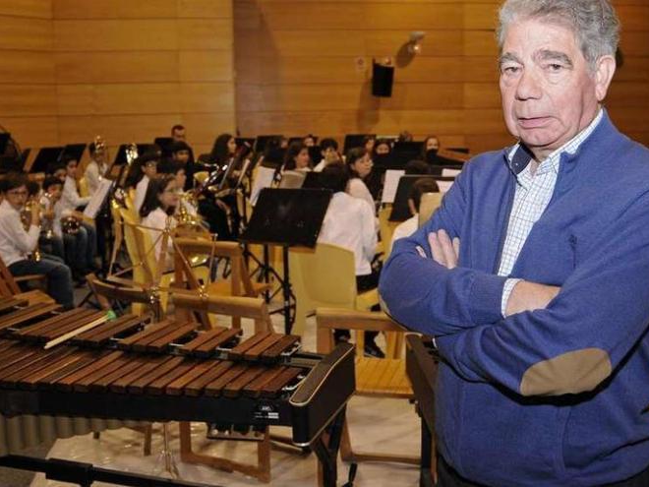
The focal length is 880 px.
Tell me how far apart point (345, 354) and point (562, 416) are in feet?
5.35

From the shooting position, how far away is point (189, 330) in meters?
3.73

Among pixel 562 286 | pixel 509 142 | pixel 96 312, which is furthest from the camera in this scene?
pixel 509 142

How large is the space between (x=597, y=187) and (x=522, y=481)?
0.64m

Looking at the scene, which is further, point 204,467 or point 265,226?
point 265,226

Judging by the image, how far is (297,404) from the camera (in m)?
2.98

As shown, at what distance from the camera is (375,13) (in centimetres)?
1800

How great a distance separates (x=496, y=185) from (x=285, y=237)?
4.09 m

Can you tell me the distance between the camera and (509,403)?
6.09 feet

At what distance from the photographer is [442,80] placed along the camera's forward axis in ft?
60.8

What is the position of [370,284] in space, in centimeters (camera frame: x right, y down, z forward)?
(34, 31, 655)

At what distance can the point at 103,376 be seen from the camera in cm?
328

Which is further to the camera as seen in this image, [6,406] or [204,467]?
[204,467]

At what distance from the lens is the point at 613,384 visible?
1.82 metres

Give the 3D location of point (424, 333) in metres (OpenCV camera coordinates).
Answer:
(0.22, 0.20, 1.93)

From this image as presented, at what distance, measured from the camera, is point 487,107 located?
1873 cm

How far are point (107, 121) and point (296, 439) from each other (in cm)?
1388

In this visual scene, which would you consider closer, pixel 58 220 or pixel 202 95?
pixel 58 220

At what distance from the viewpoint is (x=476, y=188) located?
2084mm

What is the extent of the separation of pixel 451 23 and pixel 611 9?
56.0 ft

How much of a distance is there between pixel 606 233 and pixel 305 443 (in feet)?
5.24

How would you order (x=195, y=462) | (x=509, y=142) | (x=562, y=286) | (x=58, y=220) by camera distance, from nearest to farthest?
(x=562, y=286)
(x=195, y=462)
(x=58, y=220)
(x=509, y=142)

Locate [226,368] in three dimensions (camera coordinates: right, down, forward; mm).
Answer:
(-374, 477, 3348)
